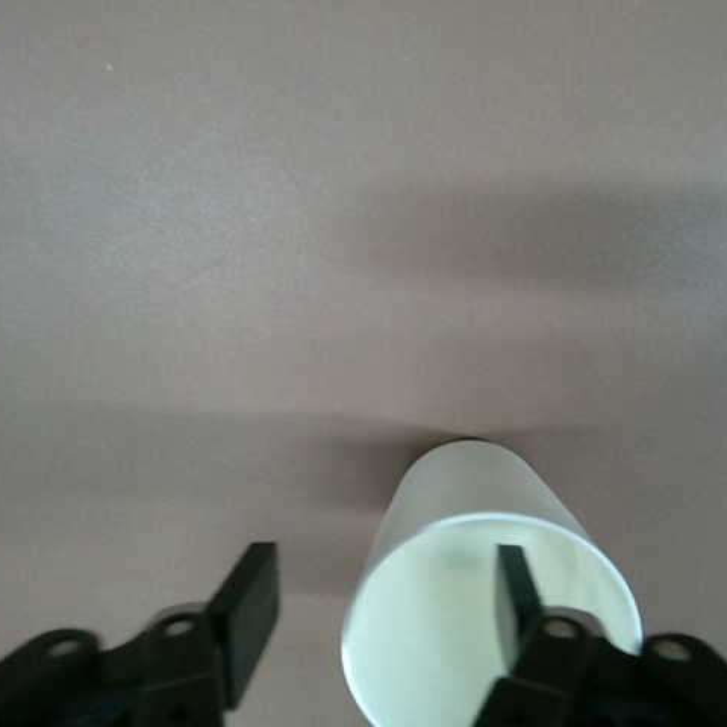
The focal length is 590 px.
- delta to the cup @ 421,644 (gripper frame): Right 0.01 m, down 0.03 m, forward 0.02 m.
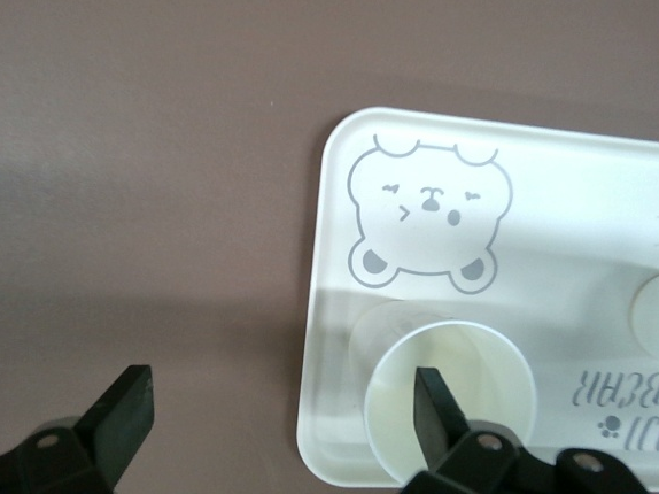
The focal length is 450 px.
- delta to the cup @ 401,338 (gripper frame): Right 0.05 m, up 0.01 m, forward 0.02 m.
